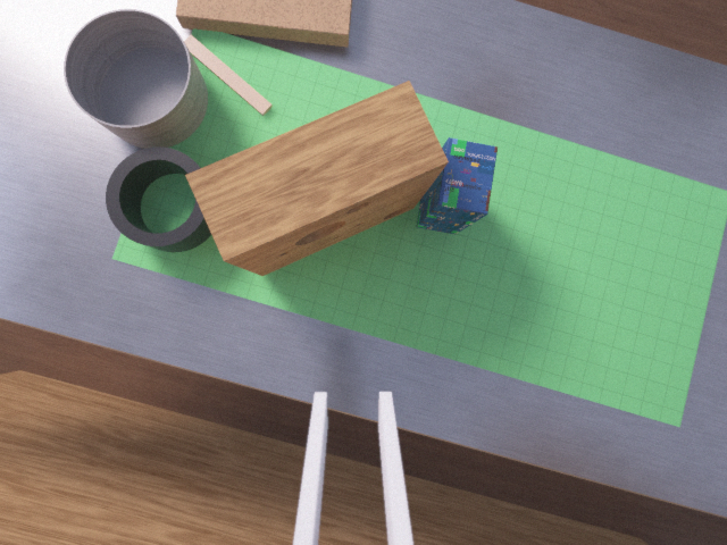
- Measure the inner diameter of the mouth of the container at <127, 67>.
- 119 millimeters
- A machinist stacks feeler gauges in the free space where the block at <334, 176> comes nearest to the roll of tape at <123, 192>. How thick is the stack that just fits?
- 17 millimeters
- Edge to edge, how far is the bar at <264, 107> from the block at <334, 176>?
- 96 millimeters
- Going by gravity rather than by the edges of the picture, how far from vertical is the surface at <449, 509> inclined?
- 0 degrees
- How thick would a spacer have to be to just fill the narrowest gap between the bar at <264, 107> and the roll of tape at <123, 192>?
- 92 millimeters
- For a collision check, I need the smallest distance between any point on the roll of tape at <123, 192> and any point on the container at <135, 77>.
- 16 millimeters
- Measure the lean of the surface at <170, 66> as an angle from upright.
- 90 degrees
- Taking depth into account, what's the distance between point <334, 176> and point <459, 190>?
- 122 millimeters
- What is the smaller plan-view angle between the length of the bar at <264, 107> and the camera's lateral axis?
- 41 degrees
